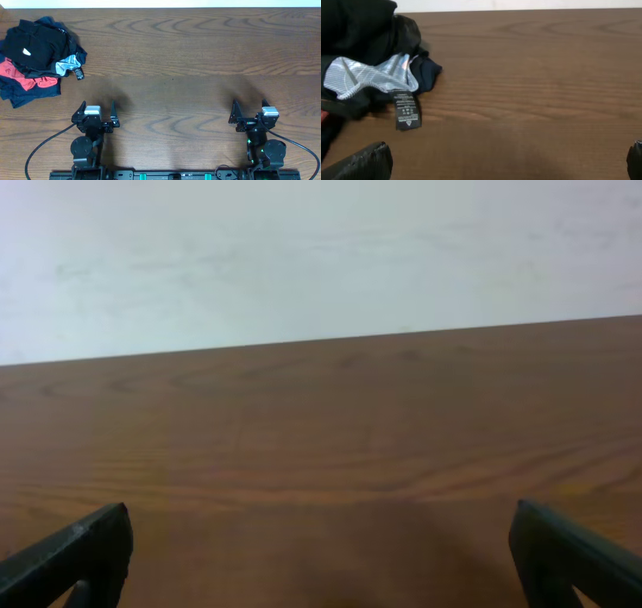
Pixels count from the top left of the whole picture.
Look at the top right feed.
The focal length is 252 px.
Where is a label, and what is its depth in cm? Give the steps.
Position in the image: (406, 110)
Edges: (404, 91), (410, 129)
Size in the image = sqrt((410 - 404)^2 + (129 - 91)^2) = 38 px
Physical size ≈ 4.9 cm
Depth = focal length * physical size / size in the image = 252 * 4.9 / 38 = 32.5 cm
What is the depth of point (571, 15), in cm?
57.0
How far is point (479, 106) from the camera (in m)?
0.337
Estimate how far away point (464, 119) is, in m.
0.318
